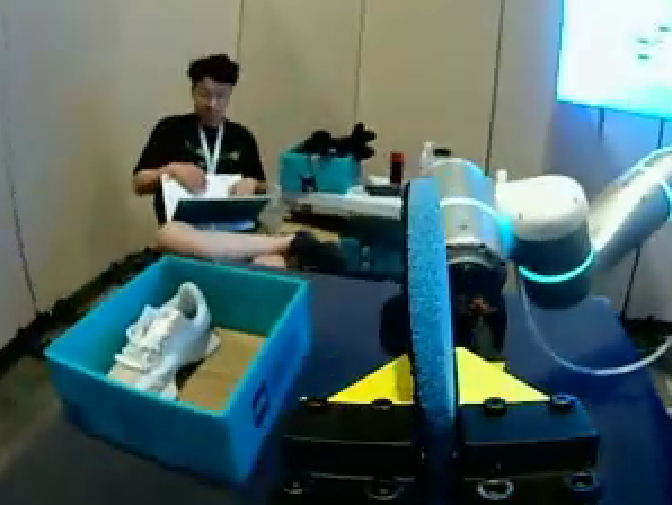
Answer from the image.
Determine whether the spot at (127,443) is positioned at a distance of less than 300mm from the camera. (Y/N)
N
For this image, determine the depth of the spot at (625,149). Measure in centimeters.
181.0cm
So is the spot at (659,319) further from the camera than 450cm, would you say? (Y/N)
N
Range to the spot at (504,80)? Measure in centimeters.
199.2cm
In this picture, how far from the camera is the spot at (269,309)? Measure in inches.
34.9in
